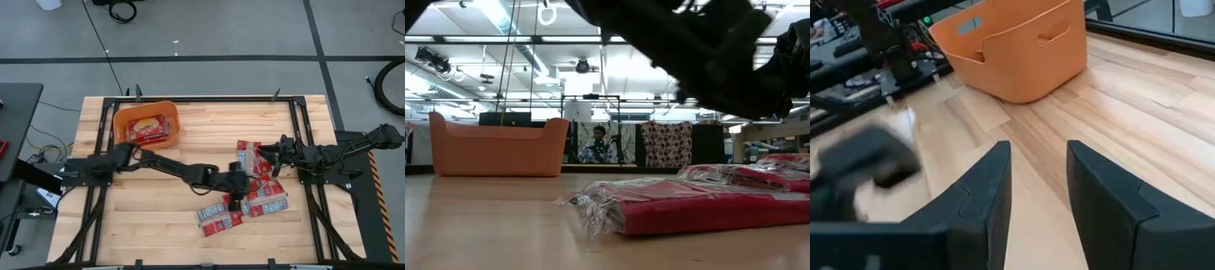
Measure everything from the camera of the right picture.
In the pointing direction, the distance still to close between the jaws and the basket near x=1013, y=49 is 34.2 cm.
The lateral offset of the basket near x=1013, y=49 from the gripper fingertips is 0.6 cm left.
